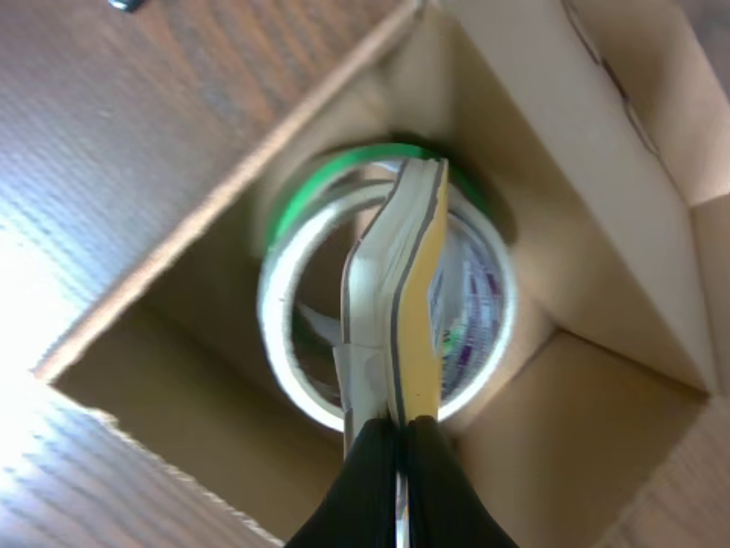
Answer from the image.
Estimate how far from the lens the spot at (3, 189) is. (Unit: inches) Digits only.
7.8

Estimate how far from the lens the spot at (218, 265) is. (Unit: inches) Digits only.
8.7

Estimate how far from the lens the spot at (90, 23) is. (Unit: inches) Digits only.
7.6

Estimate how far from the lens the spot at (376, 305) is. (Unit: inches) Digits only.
3.8

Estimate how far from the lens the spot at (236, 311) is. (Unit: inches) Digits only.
8.9

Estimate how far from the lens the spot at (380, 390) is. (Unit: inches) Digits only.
3.7

